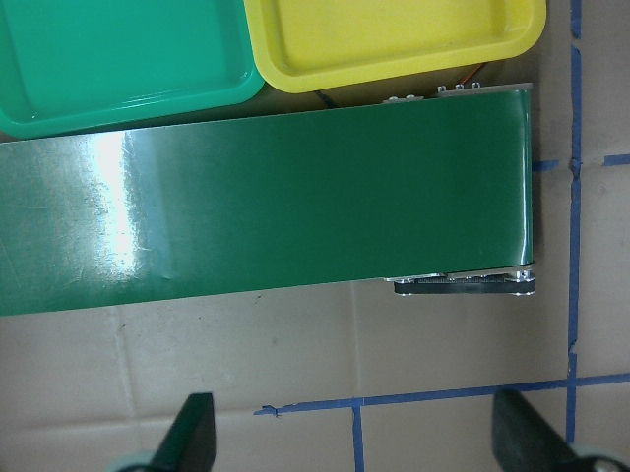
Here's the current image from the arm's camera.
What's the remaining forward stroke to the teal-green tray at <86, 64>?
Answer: roughly 29 centimeters
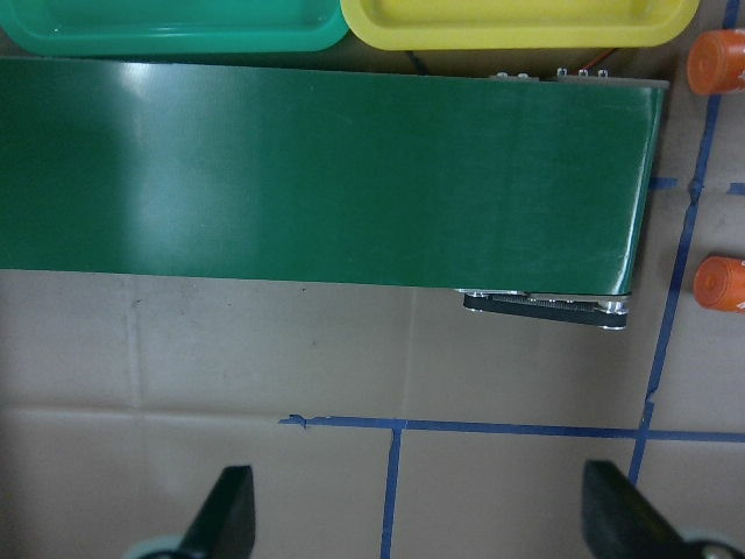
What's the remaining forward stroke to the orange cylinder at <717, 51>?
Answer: roughly 25 centimeters
